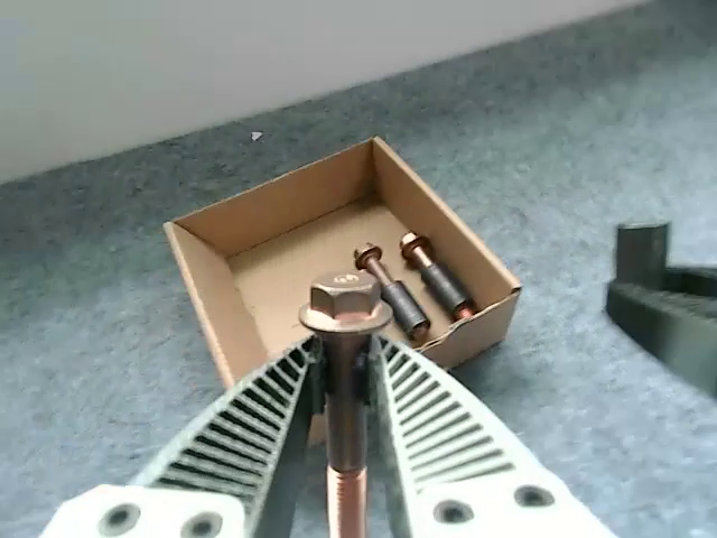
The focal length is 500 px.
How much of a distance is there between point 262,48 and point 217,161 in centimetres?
10.0

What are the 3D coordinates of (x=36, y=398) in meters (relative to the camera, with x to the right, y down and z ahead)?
(-0.191, 0.077, 0.300)

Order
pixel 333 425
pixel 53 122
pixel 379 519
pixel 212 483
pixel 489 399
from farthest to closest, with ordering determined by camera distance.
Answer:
pixel 53 122 → pixel 489 399 → pixel 379 519 → pixel 333 425 → pixel 212 483

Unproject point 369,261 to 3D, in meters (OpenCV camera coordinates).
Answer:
(0.007, -0.005, 0.323)

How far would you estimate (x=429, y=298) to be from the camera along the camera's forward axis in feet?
1.045

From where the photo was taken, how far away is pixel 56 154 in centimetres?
42.7

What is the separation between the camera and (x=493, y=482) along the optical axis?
0.255ft

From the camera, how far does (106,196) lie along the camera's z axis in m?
0.408

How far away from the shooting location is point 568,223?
0.349 m

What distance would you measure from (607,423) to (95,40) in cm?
42.2

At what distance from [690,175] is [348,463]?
36.0 centimetres

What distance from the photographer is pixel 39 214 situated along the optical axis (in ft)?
1.316

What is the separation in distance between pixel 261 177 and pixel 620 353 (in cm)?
28.2

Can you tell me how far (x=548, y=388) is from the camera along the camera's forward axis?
0.914ft

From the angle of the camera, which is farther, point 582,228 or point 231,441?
point 582,228

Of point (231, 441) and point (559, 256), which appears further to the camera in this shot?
point (559, 256)

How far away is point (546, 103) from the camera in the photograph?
0.431 meters
